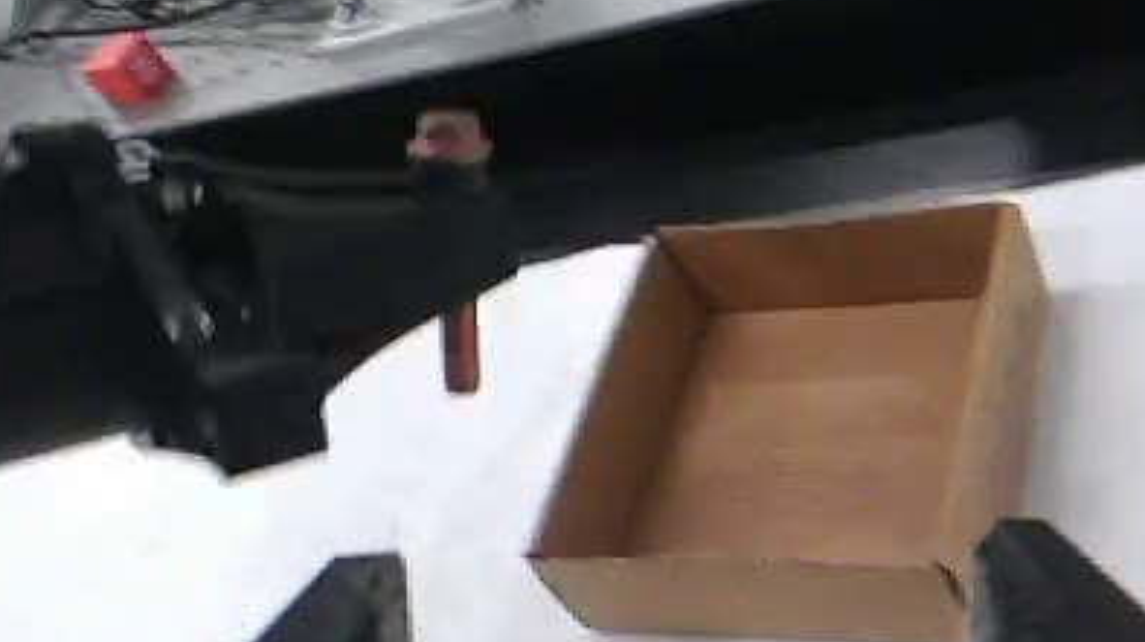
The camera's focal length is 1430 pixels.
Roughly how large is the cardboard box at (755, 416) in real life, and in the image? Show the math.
Real size: about 16.6 cm
Opposite edges: (586, 409), (1033, 430)
Size in the image = sqrt((1033 - 586)^2 + (430 - 409)^2) = 447 px
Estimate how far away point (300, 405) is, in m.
0.350
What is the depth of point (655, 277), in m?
0.594
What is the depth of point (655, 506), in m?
0.562
